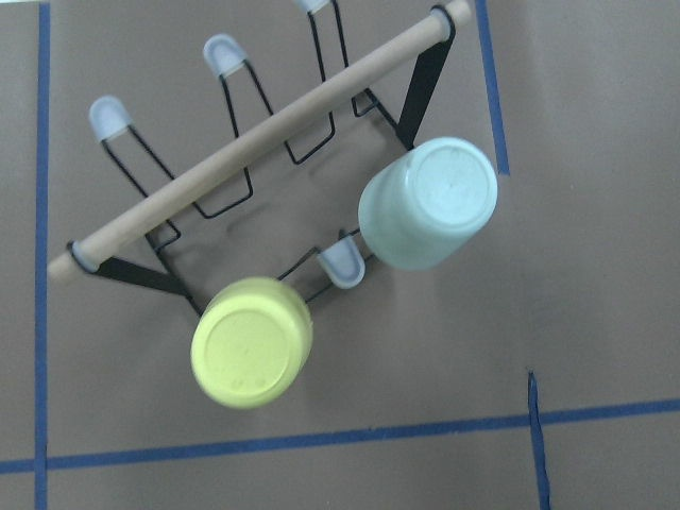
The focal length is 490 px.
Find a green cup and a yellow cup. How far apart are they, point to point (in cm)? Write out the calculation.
Green cup: pixel (430, 202), depth ≈ 28.2 cm
Yellow cup: pixel (252, 342), depth ≈ 25.8 cm
Offset across the image ≈ 12.4 cm
Depth offset = 28.2 - 25.8 = 2.4 cm
Total distance = √(offset across the image² + depth offset²) = √(12.4² + 2.4²) = 12.6 cm
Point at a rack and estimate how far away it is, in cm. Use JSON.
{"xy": [266, 138], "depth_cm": 25.9}
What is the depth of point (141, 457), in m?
0.400
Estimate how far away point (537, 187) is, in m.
0.442
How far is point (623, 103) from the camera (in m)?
0.456
